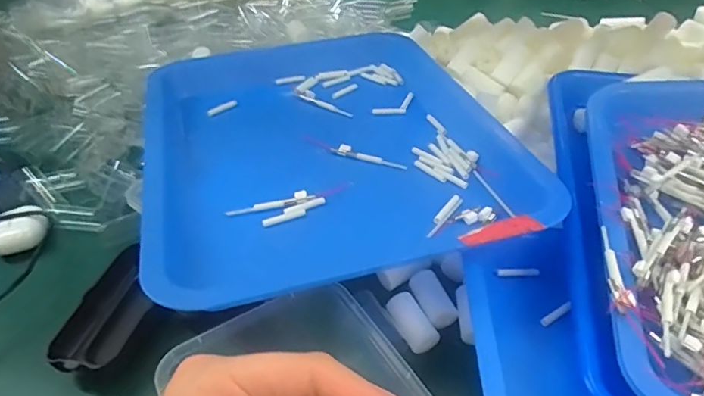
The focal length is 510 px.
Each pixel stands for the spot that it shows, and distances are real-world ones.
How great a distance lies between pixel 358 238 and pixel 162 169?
0.151 metres

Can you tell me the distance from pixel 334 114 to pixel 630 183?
0.250m

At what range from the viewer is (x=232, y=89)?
1.652 ft

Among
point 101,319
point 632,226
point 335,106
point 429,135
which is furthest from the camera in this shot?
point 335,106

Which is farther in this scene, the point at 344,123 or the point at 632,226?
the point at 344,123

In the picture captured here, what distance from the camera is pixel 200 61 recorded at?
518 millimetres

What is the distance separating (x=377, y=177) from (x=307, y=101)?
149 mm

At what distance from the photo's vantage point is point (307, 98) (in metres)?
0.495

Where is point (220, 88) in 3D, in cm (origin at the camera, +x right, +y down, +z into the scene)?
(-12.9, -10.7, 50.1)

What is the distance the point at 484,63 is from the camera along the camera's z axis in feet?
1.658

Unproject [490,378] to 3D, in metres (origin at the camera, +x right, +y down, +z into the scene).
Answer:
(0.074, 0.096, 0.265)

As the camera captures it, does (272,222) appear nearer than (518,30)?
Yes

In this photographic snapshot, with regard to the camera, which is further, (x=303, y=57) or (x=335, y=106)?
(x=303, y=57)

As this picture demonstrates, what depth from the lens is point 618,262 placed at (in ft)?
0.955

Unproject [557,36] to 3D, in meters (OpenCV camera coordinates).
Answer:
(0.200, -0.157, 0.498)

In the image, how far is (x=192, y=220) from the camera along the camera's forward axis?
1.084 feet

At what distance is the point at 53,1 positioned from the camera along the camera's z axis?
89.1 cm

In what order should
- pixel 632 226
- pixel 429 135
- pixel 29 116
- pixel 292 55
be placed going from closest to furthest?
pixel 632 226
pixel 429 135
pixel 292 55
pixel 29 116

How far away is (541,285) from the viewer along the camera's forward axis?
35.7 centimetres

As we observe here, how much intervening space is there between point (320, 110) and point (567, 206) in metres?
0.240

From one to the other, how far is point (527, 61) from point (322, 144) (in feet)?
0.744

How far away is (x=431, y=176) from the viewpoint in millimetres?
384

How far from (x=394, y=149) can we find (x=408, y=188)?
5.2 centimetres
